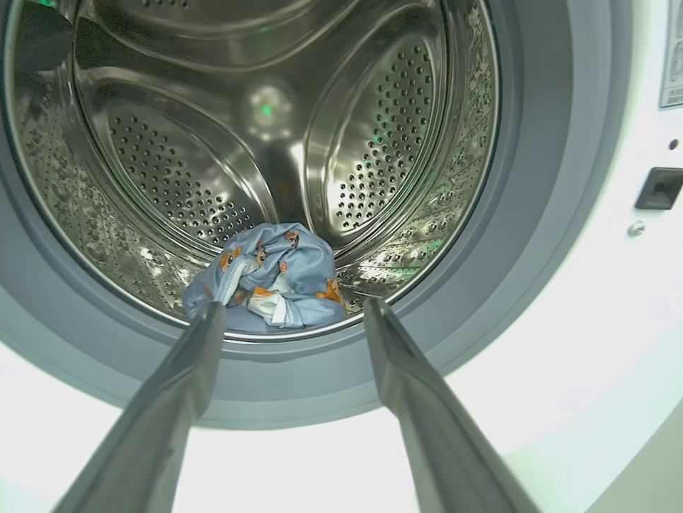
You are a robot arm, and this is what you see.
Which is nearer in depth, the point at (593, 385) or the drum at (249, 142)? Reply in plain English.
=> Should be the point at (593, 385).
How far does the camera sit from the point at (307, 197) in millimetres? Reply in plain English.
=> Maybe 476 millimetres.
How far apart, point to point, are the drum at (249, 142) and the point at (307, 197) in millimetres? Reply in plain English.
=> Around 107 millimetres, point to point.
